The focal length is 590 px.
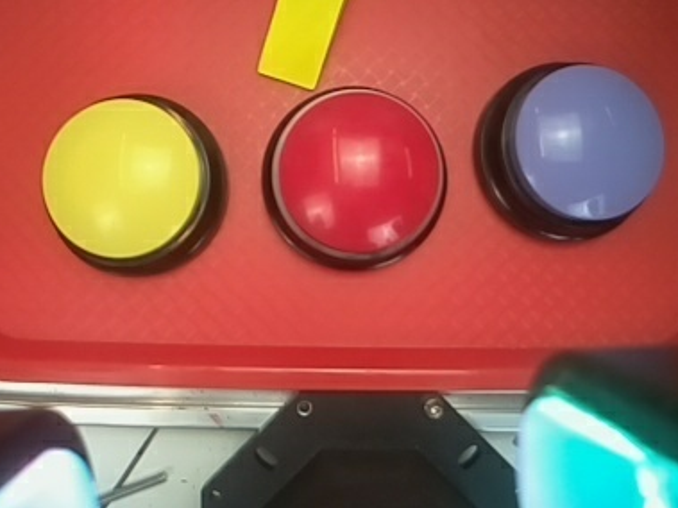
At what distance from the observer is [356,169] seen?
0.26 m

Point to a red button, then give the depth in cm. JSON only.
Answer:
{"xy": [356, 174], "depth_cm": 26.2}

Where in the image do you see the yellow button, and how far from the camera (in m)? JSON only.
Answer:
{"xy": [127, 181], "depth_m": 0.258}

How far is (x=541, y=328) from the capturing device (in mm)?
298

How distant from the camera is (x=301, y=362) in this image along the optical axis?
28.3cm

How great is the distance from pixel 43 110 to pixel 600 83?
0.882 ft

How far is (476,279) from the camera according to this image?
296 millimetres

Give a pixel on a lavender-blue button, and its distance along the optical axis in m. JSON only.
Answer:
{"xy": [575, 145], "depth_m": 0.266}

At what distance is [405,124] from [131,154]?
124mm

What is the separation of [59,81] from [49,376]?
0.481ft

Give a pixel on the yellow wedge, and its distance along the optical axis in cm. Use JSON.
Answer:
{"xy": [308, 11], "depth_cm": 28.0}

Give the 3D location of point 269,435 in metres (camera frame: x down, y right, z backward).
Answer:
(0.084, -0.032, -0.274)

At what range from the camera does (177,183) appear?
0.854ft

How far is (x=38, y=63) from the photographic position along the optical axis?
0.29 meters

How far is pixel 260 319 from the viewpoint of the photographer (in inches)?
11.41

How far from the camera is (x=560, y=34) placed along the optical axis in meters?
0.30

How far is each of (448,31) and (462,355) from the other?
163 millimetres

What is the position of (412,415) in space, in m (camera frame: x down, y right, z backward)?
(0.076, 0.034, -0.279)
